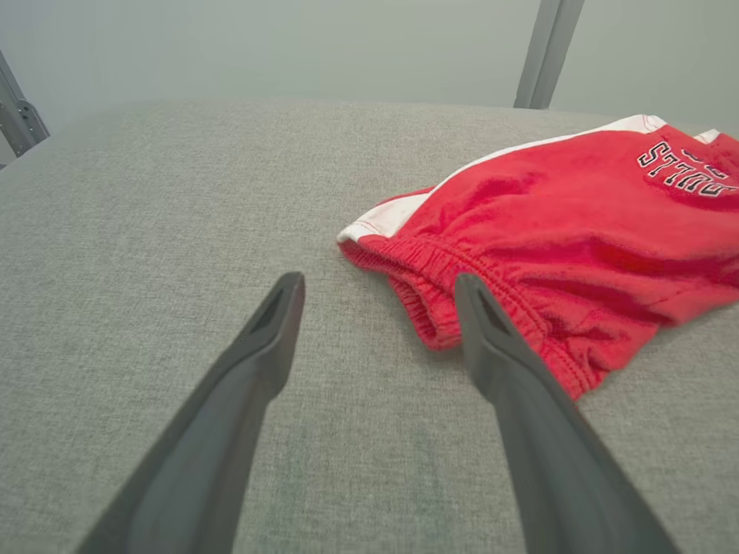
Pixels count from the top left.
the waistband at 429,278 depth value: 6 inches
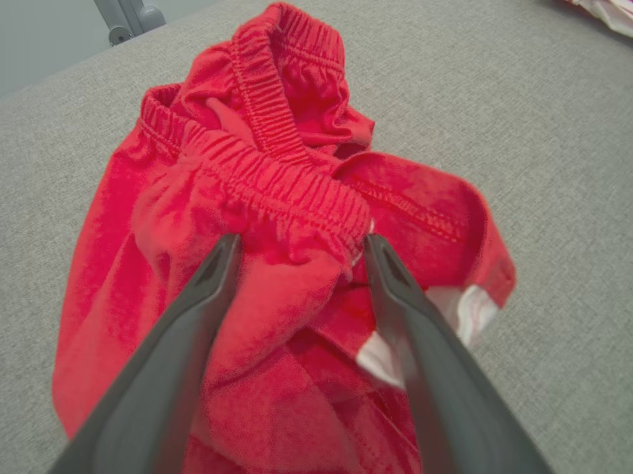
the garment at 267,172 depth value: 4 inches
